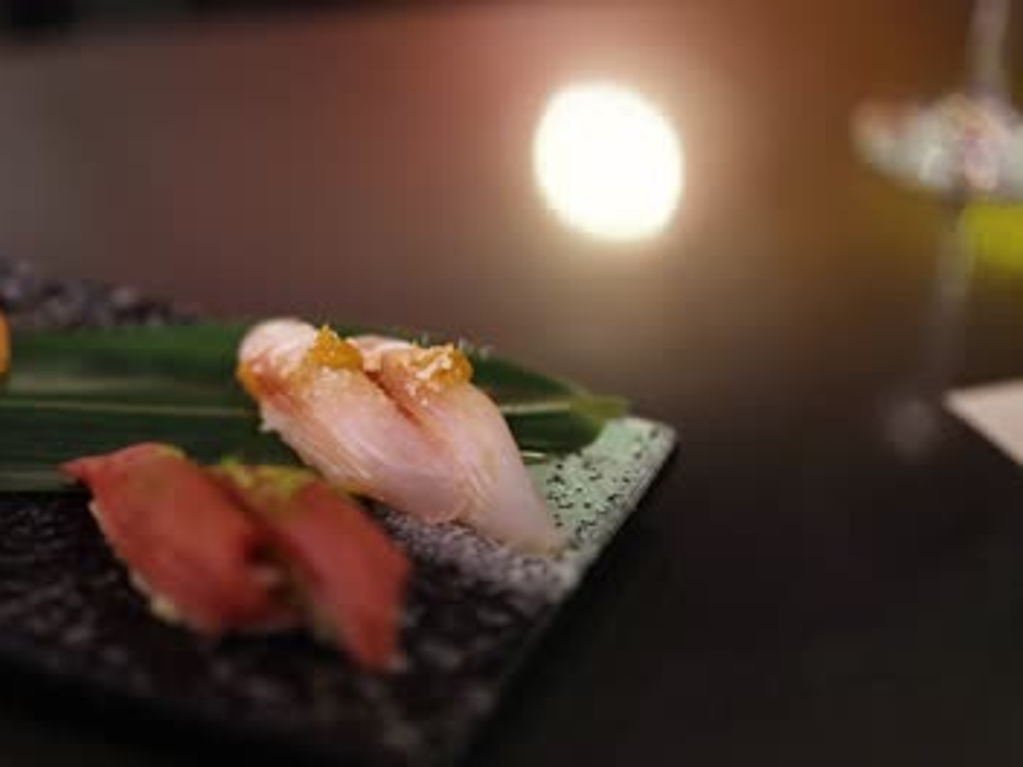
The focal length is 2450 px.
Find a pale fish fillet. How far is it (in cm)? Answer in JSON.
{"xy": [344, 419], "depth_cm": 55.4}
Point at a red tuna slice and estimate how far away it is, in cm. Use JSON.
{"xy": [184, 538], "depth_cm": 49.4}
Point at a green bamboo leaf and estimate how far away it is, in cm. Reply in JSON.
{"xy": [111, 414], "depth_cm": 59.1}
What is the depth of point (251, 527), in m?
0.495
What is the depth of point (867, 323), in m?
0.706
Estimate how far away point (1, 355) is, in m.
0.613
